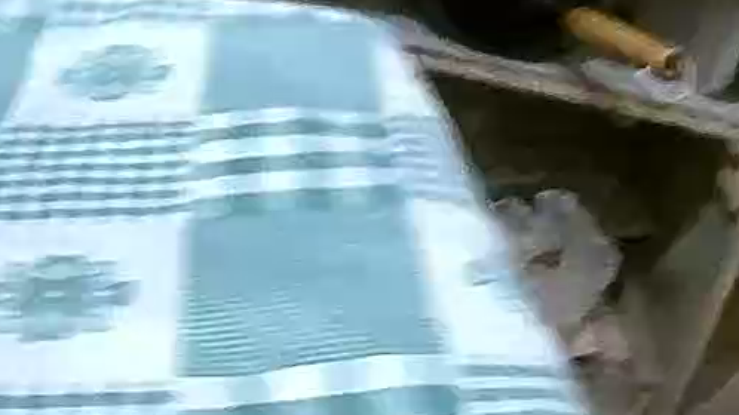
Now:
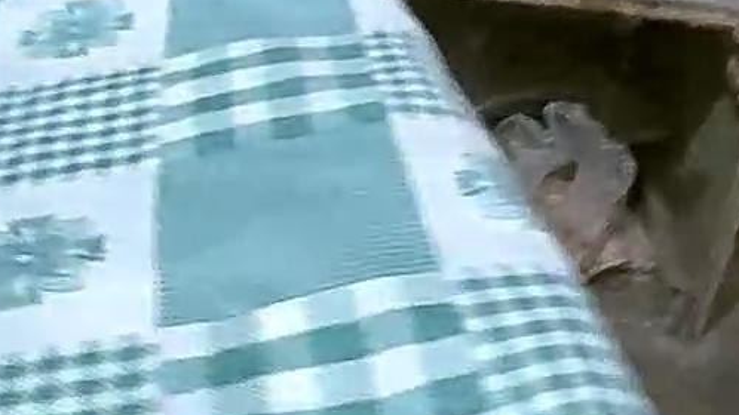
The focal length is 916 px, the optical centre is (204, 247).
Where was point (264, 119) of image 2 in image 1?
[291, 188]
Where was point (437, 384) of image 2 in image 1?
out of view
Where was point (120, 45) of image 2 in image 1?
[157, 95]
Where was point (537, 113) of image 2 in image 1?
[531, 198]
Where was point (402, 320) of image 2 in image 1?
[408, 397]
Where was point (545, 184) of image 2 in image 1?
[529, 267]
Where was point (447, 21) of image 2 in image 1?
[459, 102]
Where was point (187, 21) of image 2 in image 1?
[223, 81]
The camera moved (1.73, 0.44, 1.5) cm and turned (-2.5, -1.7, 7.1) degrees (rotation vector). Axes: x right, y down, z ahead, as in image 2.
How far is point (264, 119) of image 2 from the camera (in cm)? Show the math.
In image 1: (291, 188)
Lens distortion: small
With the camera's turn undone = (291, 188) rotated by (2.5, 1.7, -7.1) degrees = (308, 135)
Disparity in x = 308 - 264 = 44 px
Pixels from centre = 308 - 204 = 104 px
Depth = (focal length * move right - pixels from centre * move ahead) / disparity = (916 * 1.73 - 104 * 1.5) / 44 = (1584.68 - 156) / 44 = 1428.68 / 44 = 32.5 cm
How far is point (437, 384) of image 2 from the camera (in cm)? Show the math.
In image 1: out of view, so can't triangulate
Depth by eye ≈ 22.0 cm
